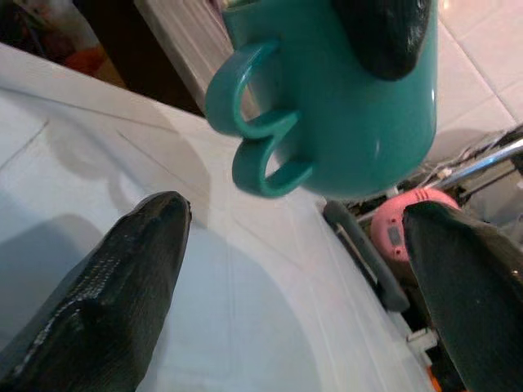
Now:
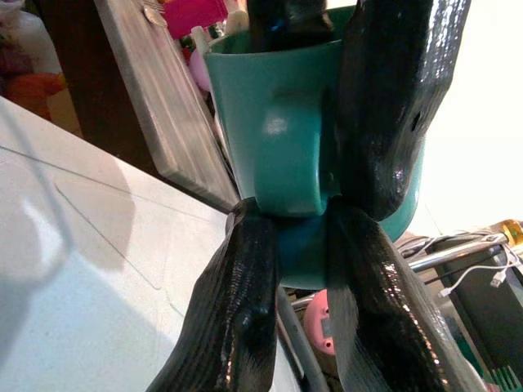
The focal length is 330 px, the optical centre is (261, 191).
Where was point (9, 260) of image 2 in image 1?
[99, 187]
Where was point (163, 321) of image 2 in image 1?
[231, 234]
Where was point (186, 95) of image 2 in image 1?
[216, 35]
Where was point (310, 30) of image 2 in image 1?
moved
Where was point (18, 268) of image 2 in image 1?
[107, 193]
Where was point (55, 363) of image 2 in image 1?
hidden
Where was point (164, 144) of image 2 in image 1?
[204, 87]
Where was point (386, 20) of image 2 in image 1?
on the gripper
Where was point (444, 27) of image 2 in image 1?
out of view
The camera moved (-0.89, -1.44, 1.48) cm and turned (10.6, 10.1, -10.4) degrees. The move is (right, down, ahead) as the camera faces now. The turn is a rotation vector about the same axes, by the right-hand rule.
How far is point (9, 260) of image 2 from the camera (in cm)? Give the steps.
In image 1: (99, 187)
Lens distortion: small
Corrected for the turn = (99, 187) rotated by (-10.6, -10.1, 10.4) degrees = (16, 213)
Parallax in y = 213 - 260 = -47 px
Pixels from centre = 213 - 191 = 22 px
Depth = (focal length * move down - pixels from centre * move ahead) / parallax = (330 * (-1.44) - 22 * 1.48) / (-47) = (-475.2 - 32.56) / (-47) = -507.76 / (-47) = 10.8 cm
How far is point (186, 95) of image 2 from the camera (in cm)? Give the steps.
In image 1: (216, 35)
Lens distortion: small
Corrected for the turn = (216, 35) rotated by (-10.6, -10.1, 10.4) degrees = (183, 90)
Parallax in y = 90 - 95 = -5 px, too small to triangulate
Depth by eye: about 66.3 cm
